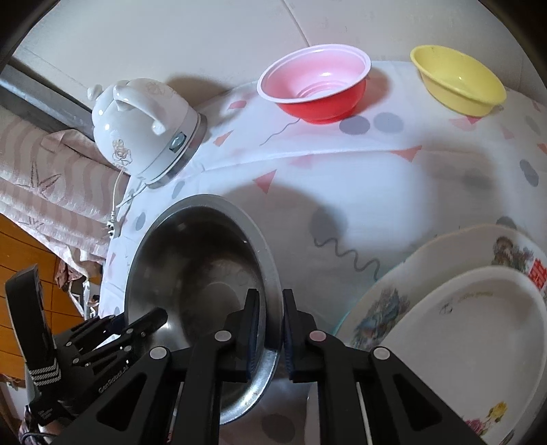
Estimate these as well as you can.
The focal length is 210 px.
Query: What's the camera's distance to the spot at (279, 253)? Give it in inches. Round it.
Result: About 6 inches from the camera.
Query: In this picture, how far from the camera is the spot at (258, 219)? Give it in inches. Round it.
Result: Its depth is about 7 inches.
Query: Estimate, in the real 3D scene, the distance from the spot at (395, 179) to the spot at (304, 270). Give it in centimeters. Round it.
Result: 10 centimeters or so.
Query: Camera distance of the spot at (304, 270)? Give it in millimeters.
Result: Depth: 151 millimeters.
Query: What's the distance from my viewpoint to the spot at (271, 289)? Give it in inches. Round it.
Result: Its depth is about 4 inches.
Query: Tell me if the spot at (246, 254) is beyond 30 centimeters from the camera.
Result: No
